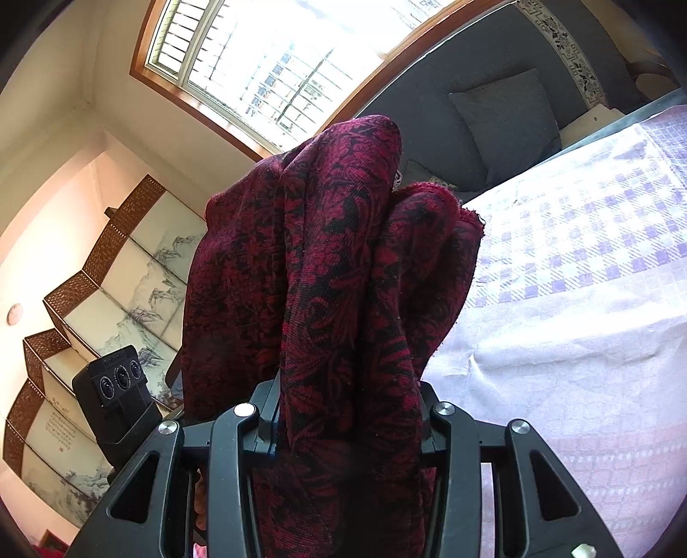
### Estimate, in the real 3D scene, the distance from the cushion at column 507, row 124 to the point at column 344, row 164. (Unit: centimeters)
99.6 cm

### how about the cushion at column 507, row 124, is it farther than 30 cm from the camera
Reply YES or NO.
YES

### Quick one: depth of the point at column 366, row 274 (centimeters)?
8.0 cm

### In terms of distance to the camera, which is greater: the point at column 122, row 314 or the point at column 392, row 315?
the point at column 122, row 314

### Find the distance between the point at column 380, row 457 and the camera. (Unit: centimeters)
7.2 cm

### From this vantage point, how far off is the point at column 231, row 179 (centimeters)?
180.3 cm

